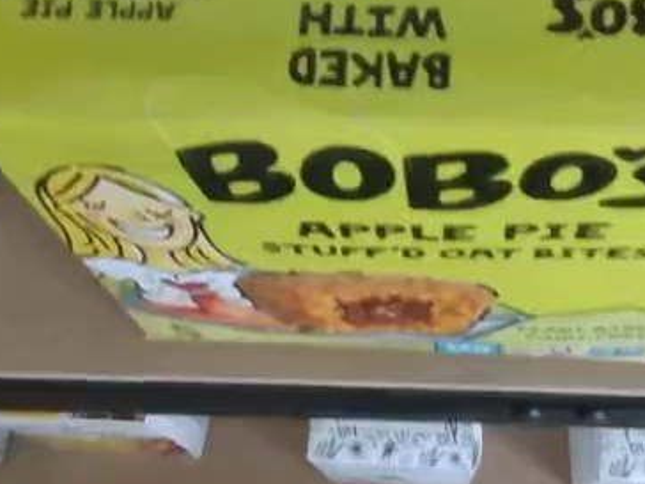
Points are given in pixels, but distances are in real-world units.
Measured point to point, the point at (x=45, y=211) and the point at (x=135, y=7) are 6.4 centimetres apart.
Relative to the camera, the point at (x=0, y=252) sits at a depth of 35.2 centimetres.
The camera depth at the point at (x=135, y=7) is 19.7 centimetres.
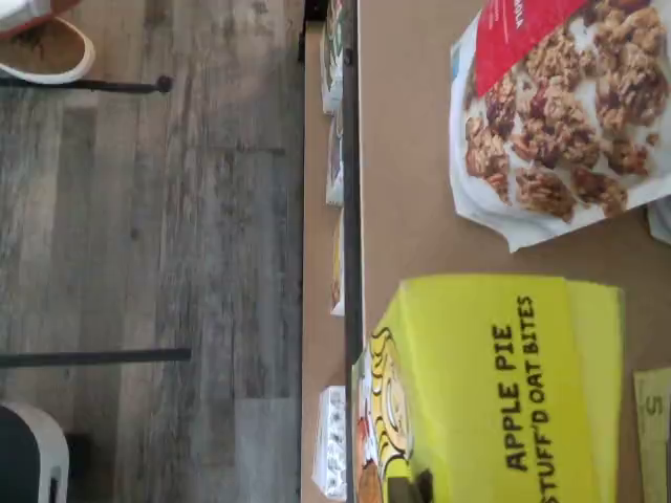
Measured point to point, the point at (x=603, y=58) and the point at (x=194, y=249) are 88.3 centimetres apart.
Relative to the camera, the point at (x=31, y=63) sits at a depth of 101.8 centimetres.
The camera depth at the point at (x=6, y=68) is 101.6 centimetres.
